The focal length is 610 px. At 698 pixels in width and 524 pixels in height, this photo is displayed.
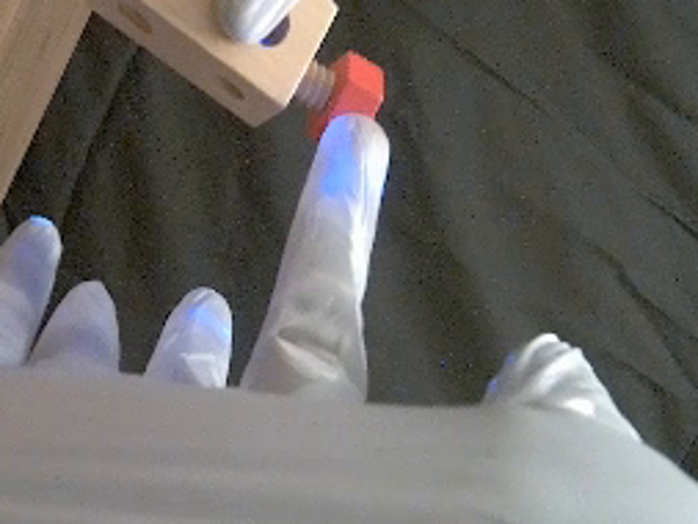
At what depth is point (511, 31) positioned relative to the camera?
0.69 meters

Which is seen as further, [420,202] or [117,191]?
[420,202]

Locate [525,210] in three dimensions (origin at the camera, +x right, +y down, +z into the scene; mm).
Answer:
(176, -47, 701)

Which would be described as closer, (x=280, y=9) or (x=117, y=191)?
(x=280, y=9)

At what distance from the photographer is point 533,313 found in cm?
71.1

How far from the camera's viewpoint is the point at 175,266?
1.961 ft

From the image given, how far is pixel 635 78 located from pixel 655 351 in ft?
0.89

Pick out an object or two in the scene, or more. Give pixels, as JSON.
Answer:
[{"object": "red-headed screw", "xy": [343, 75]}]

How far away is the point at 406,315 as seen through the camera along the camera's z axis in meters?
0.67

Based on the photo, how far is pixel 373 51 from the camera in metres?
0.65

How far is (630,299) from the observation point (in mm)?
744

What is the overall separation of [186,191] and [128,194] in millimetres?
58

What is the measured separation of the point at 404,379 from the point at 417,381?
16mm

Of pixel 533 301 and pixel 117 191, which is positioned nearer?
pixel 117 191

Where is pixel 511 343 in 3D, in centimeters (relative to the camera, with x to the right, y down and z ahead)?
(16.6, 8.3, 70.6)

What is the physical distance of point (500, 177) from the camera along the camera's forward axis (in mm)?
692

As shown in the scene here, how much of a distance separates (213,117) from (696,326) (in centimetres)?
57.2

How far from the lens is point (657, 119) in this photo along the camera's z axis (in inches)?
29.12
